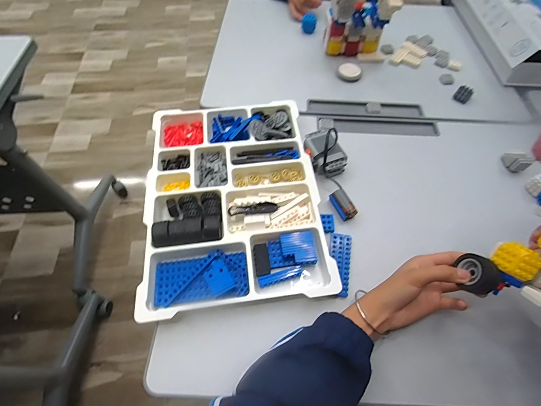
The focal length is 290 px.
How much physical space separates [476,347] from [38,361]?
121.6cm

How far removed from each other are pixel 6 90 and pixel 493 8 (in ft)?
3.598

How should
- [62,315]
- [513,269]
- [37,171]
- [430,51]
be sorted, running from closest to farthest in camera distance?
1. [513,269]
2. [430,51]
3. [37,171]
4. [62,315]

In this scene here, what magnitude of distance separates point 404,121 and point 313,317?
44.3cm

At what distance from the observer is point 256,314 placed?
0.405 metres

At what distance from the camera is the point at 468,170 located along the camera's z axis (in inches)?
21.49

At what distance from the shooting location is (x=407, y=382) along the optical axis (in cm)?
35.0

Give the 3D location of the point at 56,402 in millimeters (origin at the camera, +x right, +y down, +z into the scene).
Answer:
(-544, 510, 744)

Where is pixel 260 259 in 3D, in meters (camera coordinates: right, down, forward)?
(-0.015, 0.083, 0.426)

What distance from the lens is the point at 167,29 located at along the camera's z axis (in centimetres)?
183.9

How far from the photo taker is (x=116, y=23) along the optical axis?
75.03 inches

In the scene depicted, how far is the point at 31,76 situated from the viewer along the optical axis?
1591mm

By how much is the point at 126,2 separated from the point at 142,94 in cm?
94.1

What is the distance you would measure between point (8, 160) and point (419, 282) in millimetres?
916

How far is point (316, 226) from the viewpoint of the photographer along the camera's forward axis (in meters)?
0.432

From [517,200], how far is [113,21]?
7.591 ft

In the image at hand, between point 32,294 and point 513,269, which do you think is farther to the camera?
point 32,294

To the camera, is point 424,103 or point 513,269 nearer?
point 513,269

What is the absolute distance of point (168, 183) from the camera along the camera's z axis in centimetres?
49.6

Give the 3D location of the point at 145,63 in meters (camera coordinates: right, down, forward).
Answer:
(-0.692, -0.775, 1.677)

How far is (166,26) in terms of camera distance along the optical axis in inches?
73.65

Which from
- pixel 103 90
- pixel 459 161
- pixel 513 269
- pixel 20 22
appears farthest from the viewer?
pixel 20 22

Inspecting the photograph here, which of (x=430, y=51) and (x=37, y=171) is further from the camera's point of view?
(x=37, y=171)
